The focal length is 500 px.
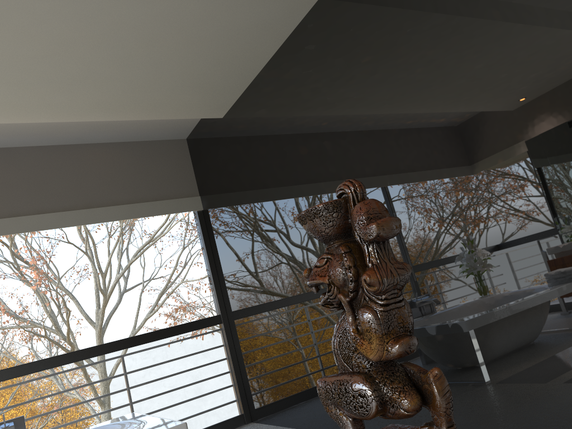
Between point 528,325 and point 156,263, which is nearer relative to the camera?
point 528,325

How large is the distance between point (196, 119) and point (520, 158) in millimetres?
3504

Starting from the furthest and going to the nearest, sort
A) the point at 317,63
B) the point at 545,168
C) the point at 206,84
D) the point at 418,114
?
the point at 206,84 → the point at 317,63 → the point at 418,114 → the point at 545,168

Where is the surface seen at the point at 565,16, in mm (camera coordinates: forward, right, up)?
(1908, 1077, 744)

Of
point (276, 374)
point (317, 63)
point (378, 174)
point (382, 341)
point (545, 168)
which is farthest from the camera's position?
point (276, 374)

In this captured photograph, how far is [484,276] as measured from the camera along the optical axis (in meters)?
2.36

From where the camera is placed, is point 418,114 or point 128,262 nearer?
point 418,114

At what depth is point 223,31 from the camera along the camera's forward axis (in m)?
3.24

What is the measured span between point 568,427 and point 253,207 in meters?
2.78

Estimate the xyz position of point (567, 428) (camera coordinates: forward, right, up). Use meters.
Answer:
(2.10, 1.19, -0.93)

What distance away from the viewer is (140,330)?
6.29 meters

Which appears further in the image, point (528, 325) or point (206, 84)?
point (206, 84)

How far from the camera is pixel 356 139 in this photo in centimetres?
302

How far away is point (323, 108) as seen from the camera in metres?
3.27

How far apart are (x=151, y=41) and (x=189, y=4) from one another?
16.0 inches

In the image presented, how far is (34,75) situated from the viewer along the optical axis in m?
3.17

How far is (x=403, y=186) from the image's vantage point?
2.74 metres

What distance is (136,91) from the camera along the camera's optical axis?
370 centimetres

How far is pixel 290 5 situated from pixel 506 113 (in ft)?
5.34

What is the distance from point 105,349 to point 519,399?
345 centimetres

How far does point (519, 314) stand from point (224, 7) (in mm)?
2346

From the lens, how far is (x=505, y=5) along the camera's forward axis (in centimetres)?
211

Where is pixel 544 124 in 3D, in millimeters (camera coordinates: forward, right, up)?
(2026, 1059, 346)
